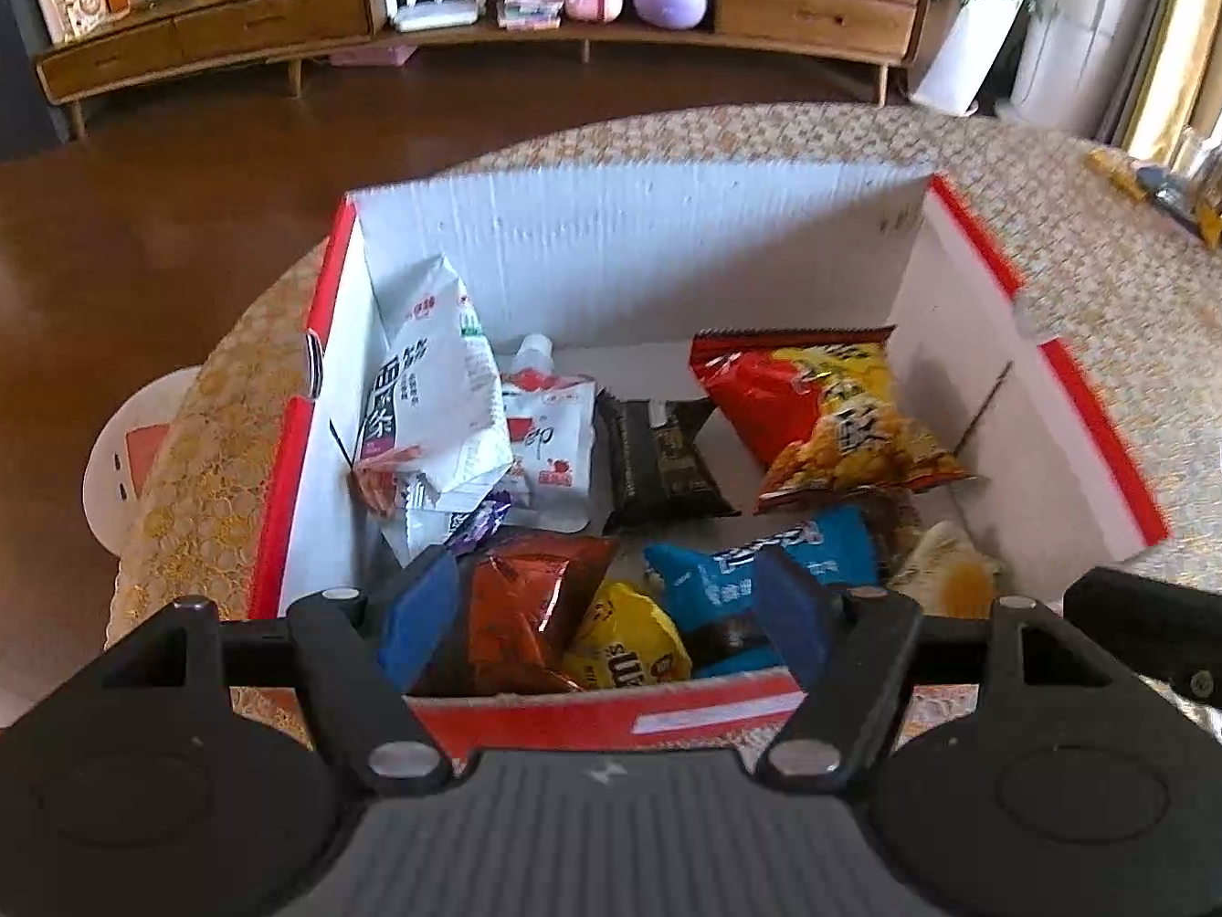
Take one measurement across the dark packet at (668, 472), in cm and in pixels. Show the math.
Actual size ~ 5.1 cm
Edges: (664, 401), (671, 521)
Size in the image = sqrt((671 - 664)**2 + (521 - 401)**2) = 120 px
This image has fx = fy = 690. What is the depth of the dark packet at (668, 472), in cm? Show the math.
Distance = focal length * actual size / size in the image = 690 * 5.1 / 120 = 29.3 cm
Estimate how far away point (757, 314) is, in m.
0.353
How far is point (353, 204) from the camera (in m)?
0.273
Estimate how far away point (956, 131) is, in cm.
55.1
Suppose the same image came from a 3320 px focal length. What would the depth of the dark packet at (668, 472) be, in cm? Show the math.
Distance = focal length * actual size / size in the image = 3320 * 5.1 / 120 = 141.1 cm
